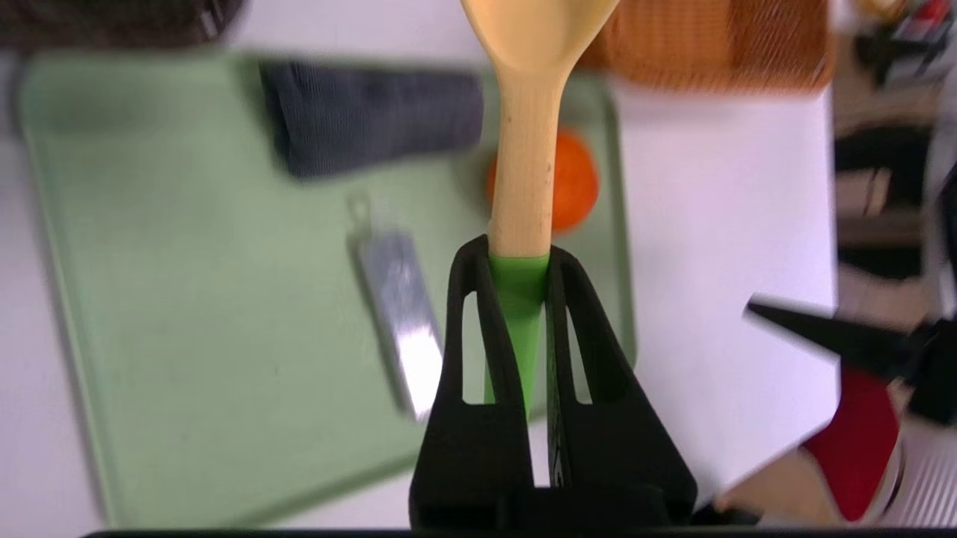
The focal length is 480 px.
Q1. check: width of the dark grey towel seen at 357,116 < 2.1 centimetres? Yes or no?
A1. No

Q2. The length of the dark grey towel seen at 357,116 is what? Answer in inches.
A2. 4.7 inches

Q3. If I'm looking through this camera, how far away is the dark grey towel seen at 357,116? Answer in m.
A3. 0.252 metres

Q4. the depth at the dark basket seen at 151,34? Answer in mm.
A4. 170 millimetres

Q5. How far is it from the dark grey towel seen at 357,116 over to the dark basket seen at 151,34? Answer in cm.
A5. 9.8 centimetres

